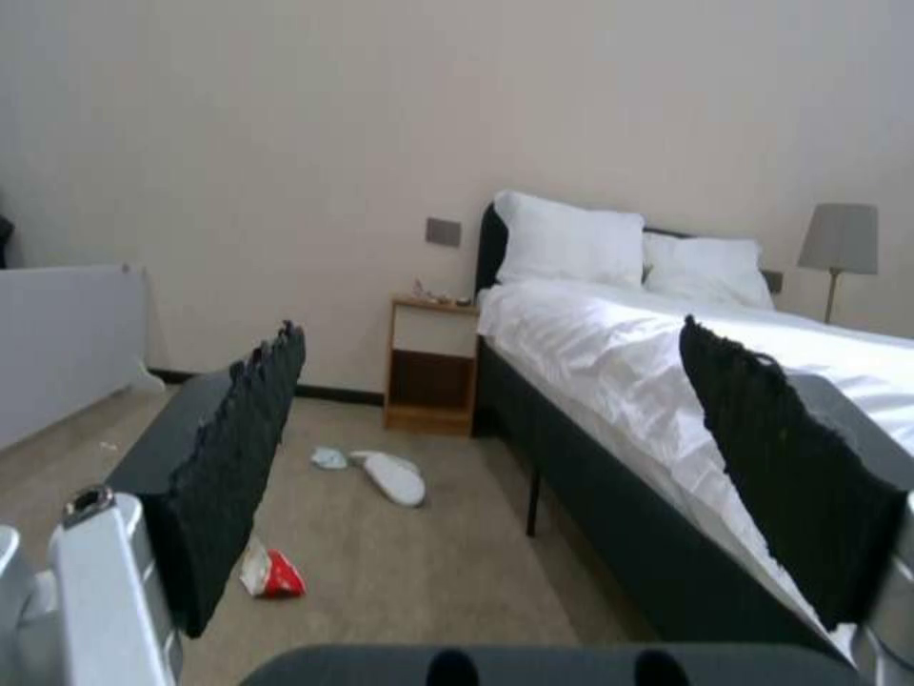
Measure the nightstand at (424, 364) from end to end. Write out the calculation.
Actual size ≈ 39.7 cm
Edge pixels: (388, 362), (475, 368)
Apparent size = √((475 − 388)² + (368 − 362)²) = 87 px
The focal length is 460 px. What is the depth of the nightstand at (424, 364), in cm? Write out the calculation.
Depth = focal length × actual size / apparent size = 460 × 39.7 / 87 = 209.9 cm
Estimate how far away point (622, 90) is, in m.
2.29
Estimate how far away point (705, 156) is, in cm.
240.9
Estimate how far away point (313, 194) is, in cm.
214.8
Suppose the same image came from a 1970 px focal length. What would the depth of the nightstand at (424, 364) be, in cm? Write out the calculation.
Depth = focal length × actual size / apparent size = 1970 × 39.7 / 87 = 899.0 cm
